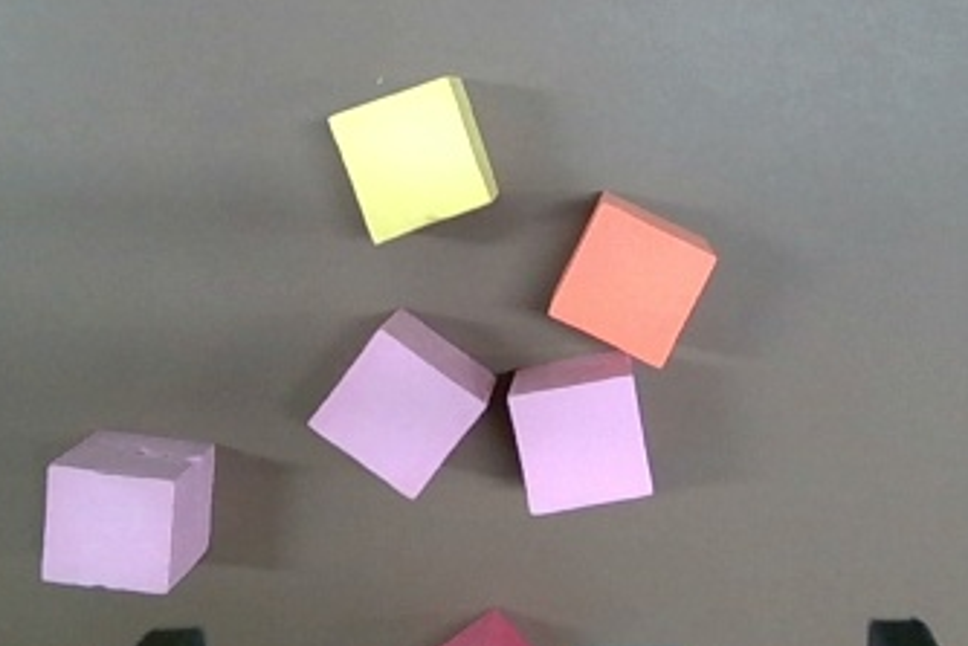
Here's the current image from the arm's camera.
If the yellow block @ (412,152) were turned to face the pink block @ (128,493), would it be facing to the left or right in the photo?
Left.
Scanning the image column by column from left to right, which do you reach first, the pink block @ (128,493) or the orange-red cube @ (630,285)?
The pink block.
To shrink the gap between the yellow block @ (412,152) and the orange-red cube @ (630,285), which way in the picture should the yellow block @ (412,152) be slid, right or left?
Right.
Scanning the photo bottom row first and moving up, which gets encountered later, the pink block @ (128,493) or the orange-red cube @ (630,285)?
The orange-red cube.
